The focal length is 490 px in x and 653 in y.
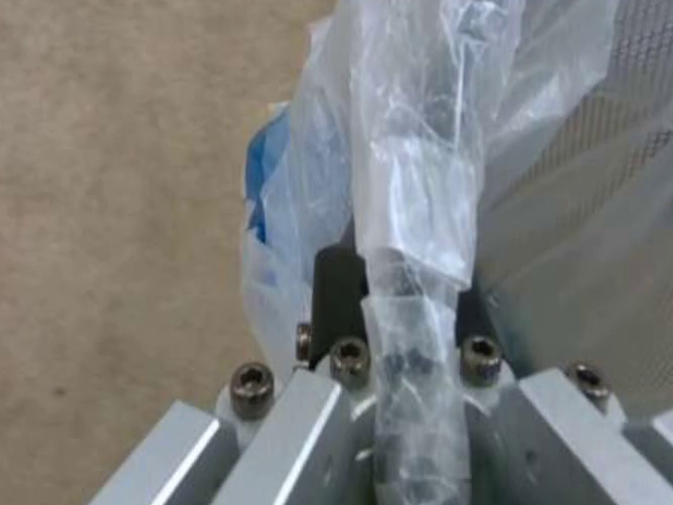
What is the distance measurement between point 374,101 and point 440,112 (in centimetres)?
1.6

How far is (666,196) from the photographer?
20.8 cm

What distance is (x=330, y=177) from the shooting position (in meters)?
0.16

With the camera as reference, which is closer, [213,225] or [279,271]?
[279,271]

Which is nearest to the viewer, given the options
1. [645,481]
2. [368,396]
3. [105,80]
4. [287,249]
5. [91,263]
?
[645,481]

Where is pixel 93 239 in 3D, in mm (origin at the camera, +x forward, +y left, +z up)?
(427, 212, 8)

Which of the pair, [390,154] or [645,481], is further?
[390,154]

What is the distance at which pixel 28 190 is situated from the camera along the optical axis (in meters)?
0.43

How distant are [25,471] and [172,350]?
122 millimetres

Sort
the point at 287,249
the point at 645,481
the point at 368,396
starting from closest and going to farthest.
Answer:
the point at 645,481 < the point at 368,396 < the point at 287,249

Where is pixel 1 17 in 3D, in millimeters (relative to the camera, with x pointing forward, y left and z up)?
(477, 330, 174)

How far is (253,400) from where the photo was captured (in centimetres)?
9.7

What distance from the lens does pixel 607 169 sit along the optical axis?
21.5 cm

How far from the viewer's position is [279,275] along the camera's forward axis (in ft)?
0.62

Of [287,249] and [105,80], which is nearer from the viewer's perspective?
[287,249]

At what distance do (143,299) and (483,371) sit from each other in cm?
37.3

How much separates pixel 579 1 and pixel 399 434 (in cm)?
10.6

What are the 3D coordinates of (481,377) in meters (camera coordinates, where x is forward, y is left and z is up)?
(0.101, -0.030, -0.019)

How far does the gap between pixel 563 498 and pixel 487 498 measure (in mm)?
23

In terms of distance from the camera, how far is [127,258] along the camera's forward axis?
0.43m

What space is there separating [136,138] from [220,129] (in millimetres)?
79

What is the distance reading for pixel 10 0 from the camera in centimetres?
48.3

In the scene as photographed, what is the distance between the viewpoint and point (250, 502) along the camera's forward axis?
7.1 cm
